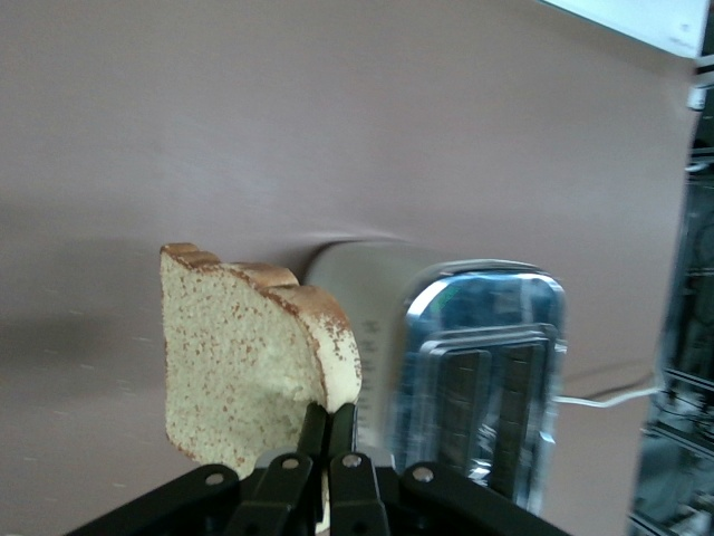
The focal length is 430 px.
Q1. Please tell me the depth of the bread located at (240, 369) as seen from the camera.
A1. about 17.9 cm

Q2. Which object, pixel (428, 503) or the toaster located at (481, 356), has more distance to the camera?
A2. the toaster located at (481, 356)

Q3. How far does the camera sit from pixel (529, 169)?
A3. about 52.8 cm

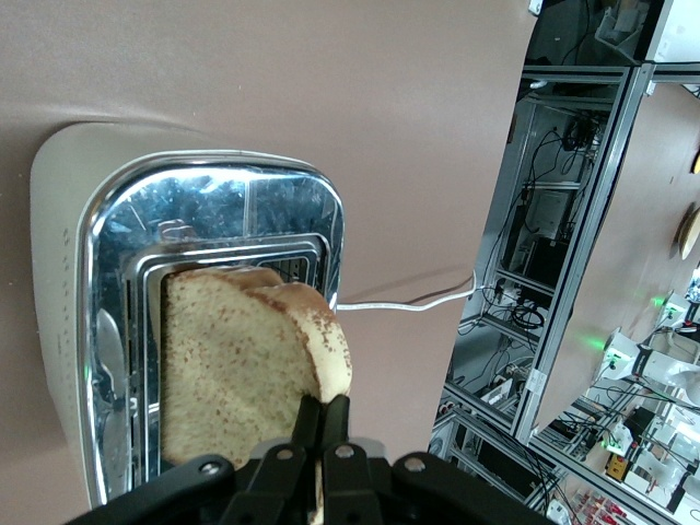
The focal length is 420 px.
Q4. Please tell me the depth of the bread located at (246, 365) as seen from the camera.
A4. about 17.0 cm

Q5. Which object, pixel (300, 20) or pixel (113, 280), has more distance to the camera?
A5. pixel (300, 20)

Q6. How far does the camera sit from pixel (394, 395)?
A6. about 72.5 cm

